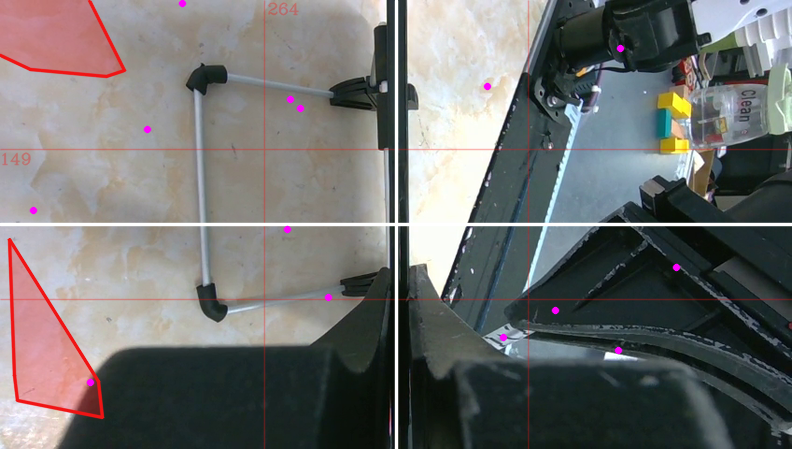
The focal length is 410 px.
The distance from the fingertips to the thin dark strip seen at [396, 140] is 0.06 m.
